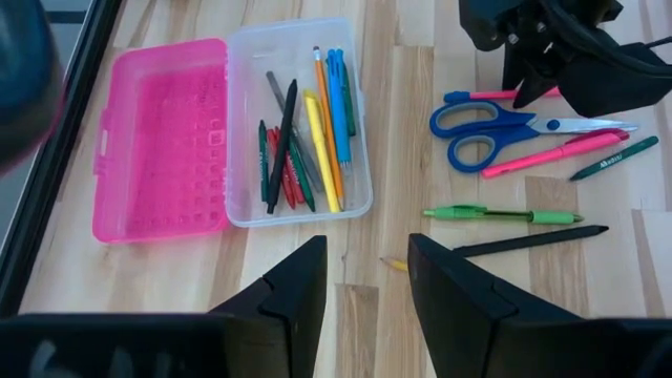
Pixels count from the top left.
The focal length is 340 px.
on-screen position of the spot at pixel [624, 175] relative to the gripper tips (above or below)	Above
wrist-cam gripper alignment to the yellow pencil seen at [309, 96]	42 millimetres left; 29 millimetres up
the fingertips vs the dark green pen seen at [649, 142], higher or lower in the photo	Lower
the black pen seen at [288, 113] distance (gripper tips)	270 millimetres
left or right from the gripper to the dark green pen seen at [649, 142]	Right
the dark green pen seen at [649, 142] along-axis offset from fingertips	217 millimetres
